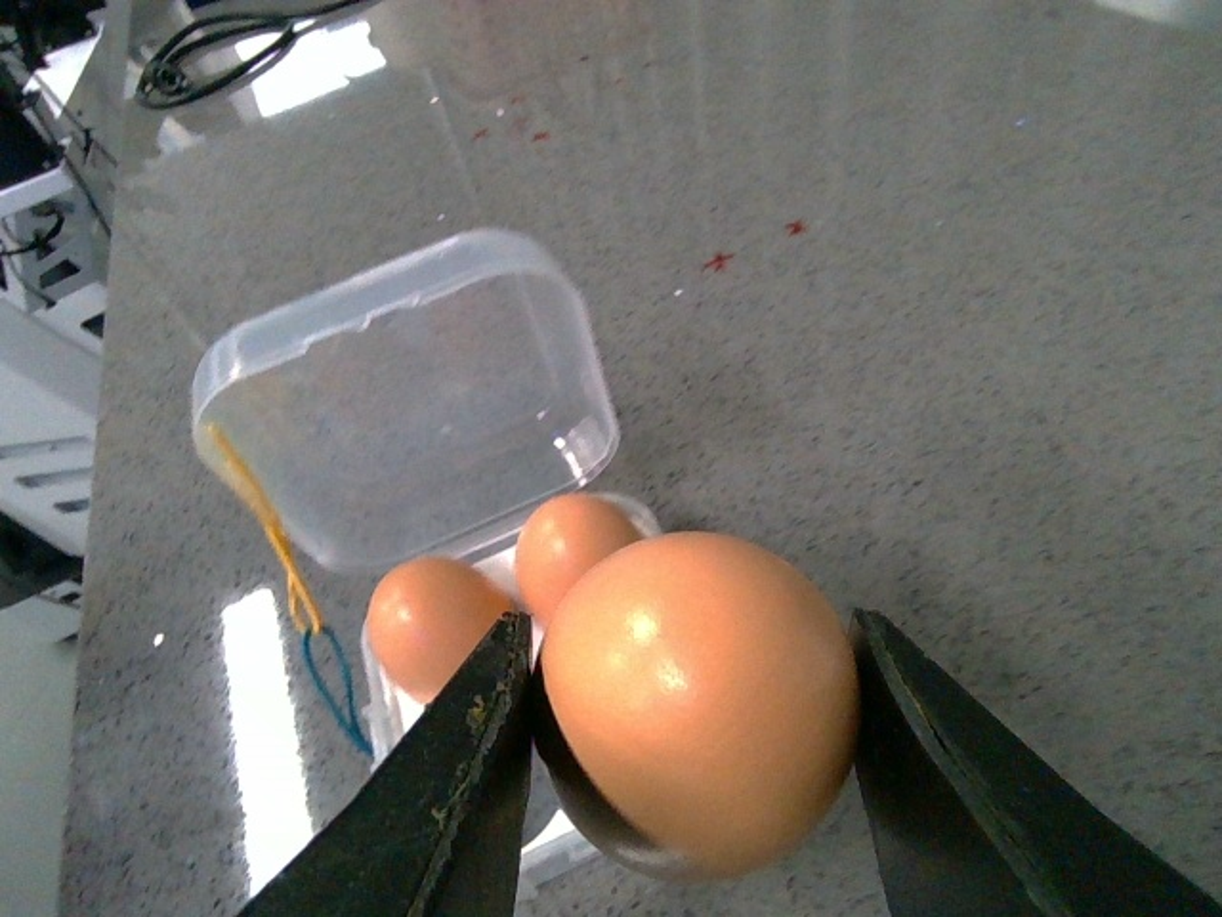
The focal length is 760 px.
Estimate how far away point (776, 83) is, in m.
0.504
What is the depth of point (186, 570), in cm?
32.8
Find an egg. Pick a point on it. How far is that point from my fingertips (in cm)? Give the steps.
Where the fingertips would meet: at (672, 638), depth ≈ 10.0 cm
Egg: at (697, 660), depth ≈ 8.2 cm
Forward = object depth - fingertip depth = 8.2 - 10.0 = -1.8 cm
Right of the fingertips ≈ 0.1 cm
Down from the fingertips ≈ -0.2 cm
Distance = √(forward² + right² + down²) = √((-1.8)² + 0.1² + (-0.2)²) = 1.8 cm
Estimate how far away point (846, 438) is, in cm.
29.9
